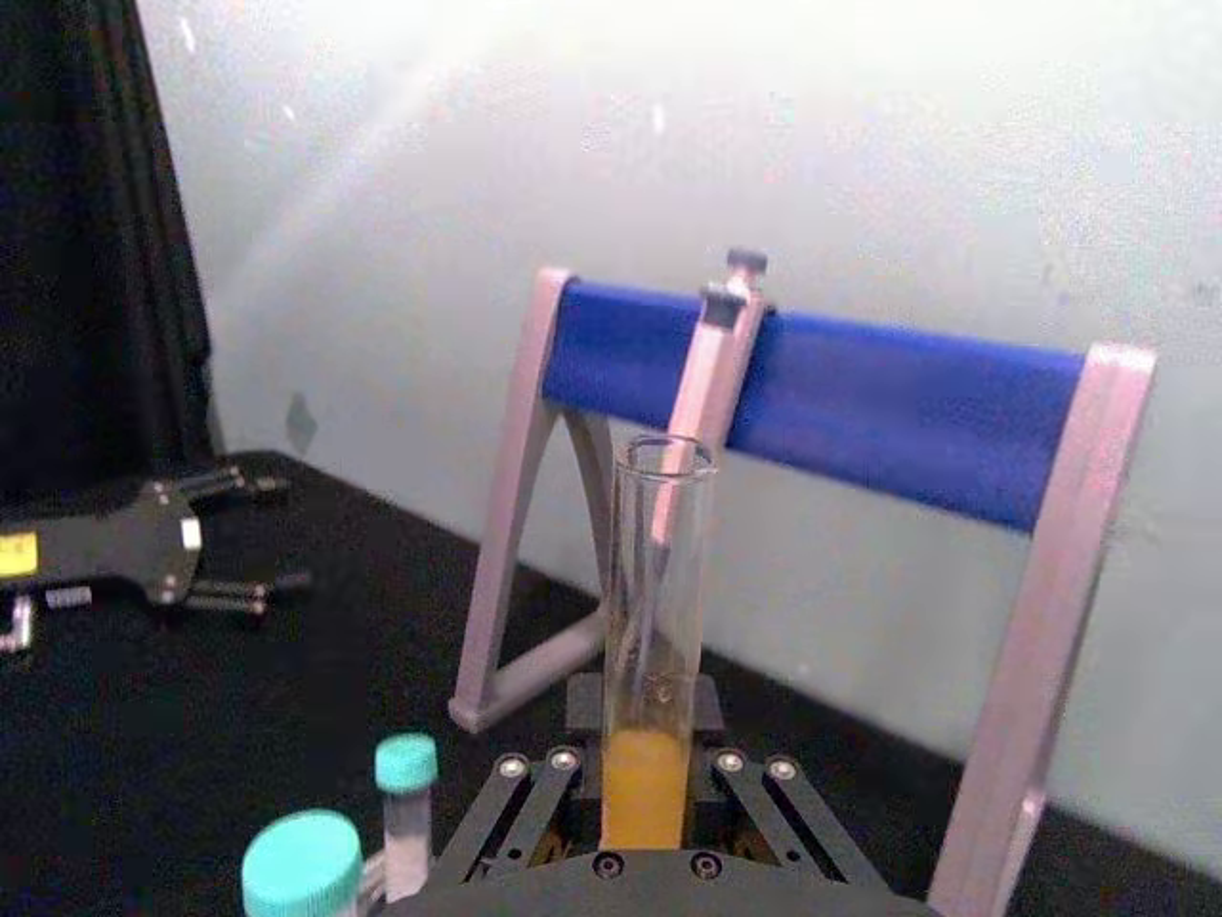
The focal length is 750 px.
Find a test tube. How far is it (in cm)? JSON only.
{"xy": [652, 491], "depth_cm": 11.3}
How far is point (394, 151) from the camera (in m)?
0.645
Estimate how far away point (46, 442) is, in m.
0.913
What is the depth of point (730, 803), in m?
0.129
